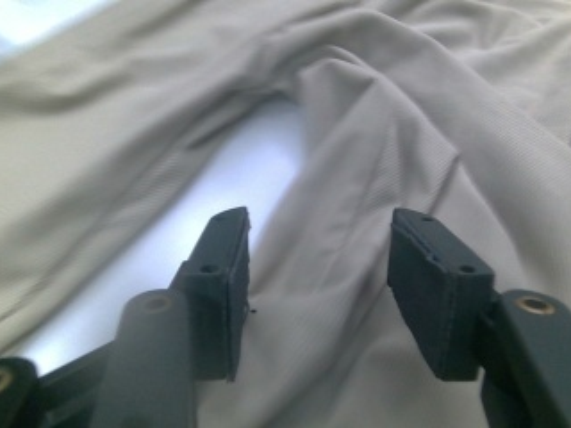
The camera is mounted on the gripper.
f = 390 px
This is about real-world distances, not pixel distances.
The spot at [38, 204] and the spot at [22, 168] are 3.2 centimetres apart.
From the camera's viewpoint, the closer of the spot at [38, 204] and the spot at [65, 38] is the spot at [38, 204].
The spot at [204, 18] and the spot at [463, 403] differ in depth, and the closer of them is the spot at [463, 403].
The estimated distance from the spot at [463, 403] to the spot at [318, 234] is 6.1 centimetres.
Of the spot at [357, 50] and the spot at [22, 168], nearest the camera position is the spot at [22, 168].
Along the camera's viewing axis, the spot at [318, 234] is 12.8 centimetres out.
